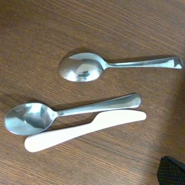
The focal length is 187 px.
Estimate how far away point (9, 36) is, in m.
0.266
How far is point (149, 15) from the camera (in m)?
0.293
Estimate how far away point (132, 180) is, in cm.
25.6
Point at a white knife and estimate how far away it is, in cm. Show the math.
Position in the image: (82, 130)
Opposite edges: (24, 145), (139, 111)
Size in pixels = √((139 - 24)² + (145 - 111)²) = 120 px
Real size ≈ 16.7 cm
Distance from the camera = focal length · real size / size in pixels = 187 · 16.7 / 120 = 26.0 cm
